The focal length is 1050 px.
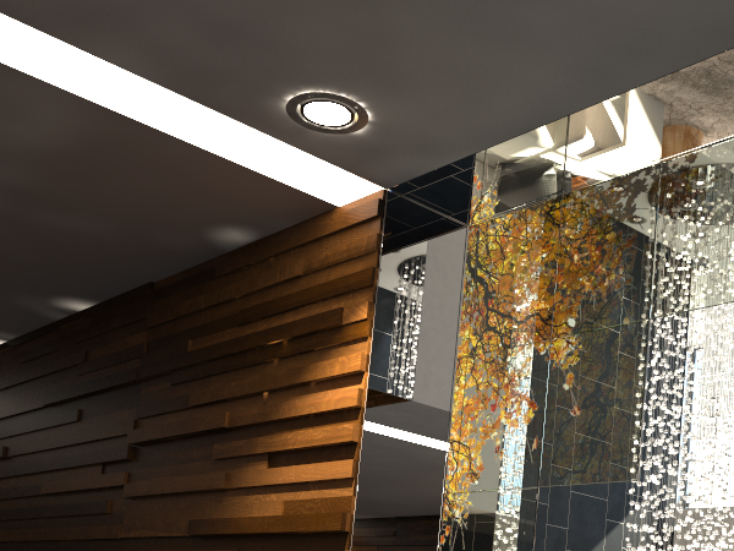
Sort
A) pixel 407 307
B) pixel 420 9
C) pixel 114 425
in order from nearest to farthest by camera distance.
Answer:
pixel 420 9 < pixel 407 307 < pixel 114 425

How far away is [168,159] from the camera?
9.63 feet

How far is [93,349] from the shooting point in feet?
13.8

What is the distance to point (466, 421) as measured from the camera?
4.24 m

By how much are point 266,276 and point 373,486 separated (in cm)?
84

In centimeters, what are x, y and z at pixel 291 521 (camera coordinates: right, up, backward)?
(-21, -65, -280)

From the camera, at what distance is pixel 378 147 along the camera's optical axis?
107 inches

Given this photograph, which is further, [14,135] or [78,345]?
[78,345]

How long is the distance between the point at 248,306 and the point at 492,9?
1.46m

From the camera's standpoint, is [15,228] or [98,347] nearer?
[15,228]

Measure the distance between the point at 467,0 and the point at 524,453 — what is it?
2.18 m

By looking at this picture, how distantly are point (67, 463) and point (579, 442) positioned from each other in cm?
196

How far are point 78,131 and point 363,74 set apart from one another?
0.83m

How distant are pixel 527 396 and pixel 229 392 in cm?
128

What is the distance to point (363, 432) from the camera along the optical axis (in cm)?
273

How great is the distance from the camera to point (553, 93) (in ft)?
7.86

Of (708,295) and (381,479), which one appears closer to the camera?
(381,479)

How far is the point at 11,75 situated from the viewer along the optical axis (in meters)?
2.61

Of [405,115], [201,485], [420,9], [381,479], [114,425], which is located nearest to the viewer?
[420,9]

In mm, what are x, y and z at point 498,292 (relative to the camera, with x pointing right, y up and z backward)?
(528, -68, -4322)

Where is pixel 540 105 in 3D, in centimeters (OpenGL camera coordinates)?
(38, 36, -245)

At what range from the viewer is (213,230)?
11.1 feet

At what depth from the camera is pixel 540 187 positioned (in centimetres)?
283
